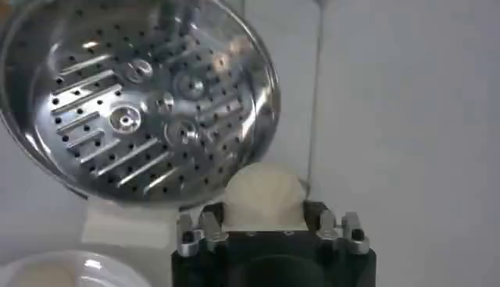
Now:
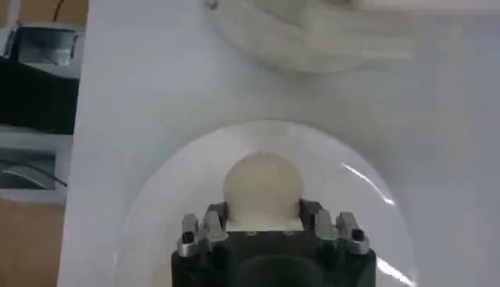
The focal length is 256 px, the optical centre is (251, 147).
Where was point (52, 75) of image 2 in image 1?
out of view
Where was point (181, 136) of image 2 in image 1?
[12, 244]
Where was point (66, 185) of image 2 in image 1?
out of view
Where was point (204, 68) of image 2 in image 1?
[52, 188]
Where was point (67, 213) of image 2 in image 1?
out of view
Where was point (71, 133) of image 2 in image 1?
out of view
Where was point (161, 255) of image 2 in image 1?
out of view
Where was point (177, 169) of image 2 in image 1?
out of view
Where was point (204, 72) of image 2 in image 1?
[51, 191]
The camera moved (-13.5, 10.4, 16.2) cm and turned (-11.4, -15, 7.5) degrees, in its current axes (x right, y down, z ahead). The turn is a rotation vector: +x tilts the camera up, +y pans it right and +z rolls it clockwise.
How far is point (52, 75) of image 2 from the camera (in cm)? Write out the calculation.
Same point in image 1: out of view, so can't triangulate
Estimated depth ~ 70.2 cm
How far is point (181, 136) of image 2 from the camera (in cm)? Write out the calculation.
Same point in image 1: (12, 244)
Lens distortion: small
Without the rotation = (12, 244) rotated by (11.4, 15, -7.5) degrees = (131, 198)
Shift in y = 198 - 136 = 62 px
Pixels from centre = 198 - 147 = 51 px
Depth = (focal length * move down - pixels from centre * move ahead) / shift = (256 * 10.4 - 51 * 16.2) / 62 = (2662.4 - 826.2) / 62 = 1836.2 / 62 = 29.6 cm
